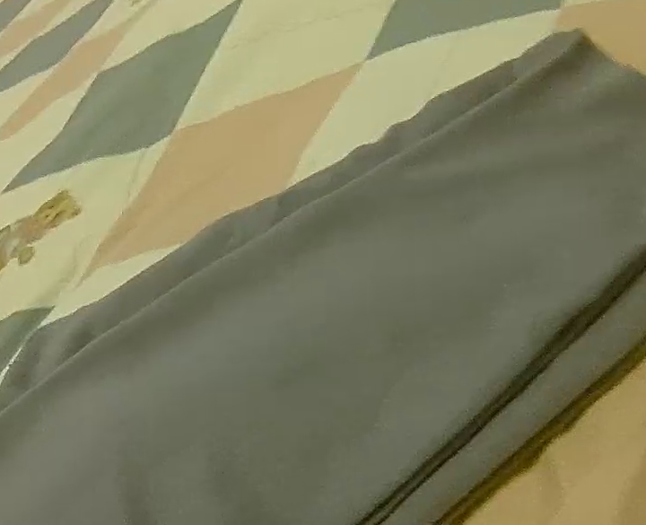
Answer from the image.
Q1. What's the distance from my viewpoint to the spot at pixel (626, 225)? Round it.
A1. Roughly 25 centimetres

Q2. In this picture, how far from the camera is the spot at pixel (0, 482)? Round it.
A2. Roughly 26 centimetres

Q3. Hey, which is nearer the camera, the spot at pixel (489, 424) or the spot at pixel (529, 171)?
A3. The spot at pixel (489, 424)

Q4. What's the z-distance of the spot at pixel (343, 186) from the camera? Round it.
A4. Roughly 30 centimetres

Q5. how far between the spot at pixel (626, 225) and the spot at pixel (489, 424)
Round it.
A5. Roughly 10 centimetres

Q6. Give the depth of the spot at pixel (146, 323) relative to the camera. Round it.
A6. Roughly 28 centimetres

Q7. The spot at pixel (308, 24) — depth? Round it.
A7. Roughly 48 centimetres

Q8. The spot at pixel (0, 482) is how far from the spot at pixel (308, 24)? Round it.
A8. Roughly 37 centimetres

